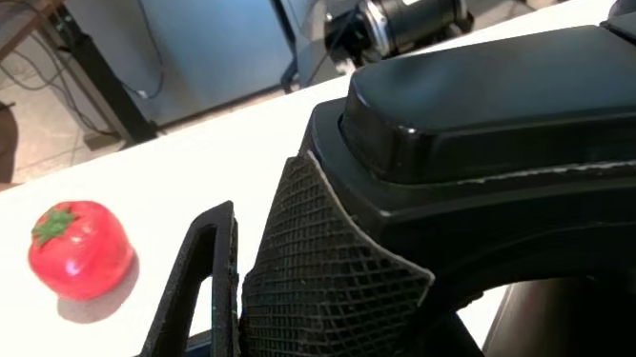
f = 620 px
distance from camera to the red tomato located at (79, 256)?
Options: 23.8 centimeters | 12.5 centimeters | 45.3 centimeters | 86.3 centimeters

45.3 centimeters

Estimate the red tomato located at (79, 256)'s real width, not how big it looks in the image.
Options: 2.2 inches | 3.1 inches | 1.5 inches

3.1 inches

